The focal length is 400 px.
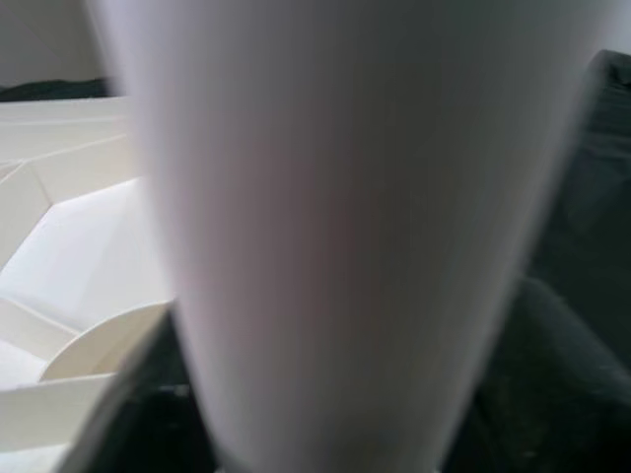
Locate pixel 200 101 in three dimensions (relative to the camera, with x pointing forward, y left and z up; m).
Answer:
(0.050, 0.014, 0.016)

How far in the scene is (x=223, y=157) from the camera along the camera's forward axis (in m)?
0.051

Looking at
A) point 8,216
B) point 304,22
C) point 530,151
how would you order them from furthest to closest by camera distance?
1. point 8,216
2. point 530,151
3. point 304,22

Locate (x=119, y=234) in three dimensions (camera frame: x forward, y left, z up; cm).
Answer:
(20.9, 10.3, -0.1)

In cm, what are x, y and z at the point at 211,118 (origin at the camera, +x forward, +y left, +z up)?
(5.0, 1.3, 1.4)

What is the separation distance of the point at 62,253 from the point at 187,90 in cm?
18.5

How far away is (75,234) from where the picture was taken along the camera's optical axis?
0.695 feet

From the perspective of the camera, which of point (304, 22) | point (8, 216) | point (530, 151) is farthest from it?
point (8, 216)

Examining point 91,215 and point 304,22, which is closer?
point 304,22

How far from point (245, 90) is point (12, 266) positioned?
7.88 inches

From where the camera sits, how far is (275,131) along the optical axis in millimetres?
47

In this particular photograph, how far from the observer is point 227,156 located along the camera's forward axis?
0.051 m

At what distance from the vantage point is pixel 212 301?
6.1cm

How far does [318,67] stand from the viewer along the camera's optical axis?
4.3cm

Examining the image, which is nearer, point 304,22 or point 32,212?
point 304,22

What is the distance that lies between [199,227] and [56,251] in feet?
0.593

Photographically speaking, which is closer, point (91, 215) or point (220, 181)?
point (220, 181)

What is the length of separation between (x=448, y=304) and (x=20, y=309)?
17.3cm

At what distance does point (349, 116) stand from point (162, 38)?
26mm

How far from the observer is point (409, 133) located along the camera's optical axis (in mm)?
46

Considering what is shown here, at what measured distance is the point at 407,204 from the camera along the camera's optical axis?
0.049 m

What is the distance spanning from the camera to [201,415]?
0.205ft
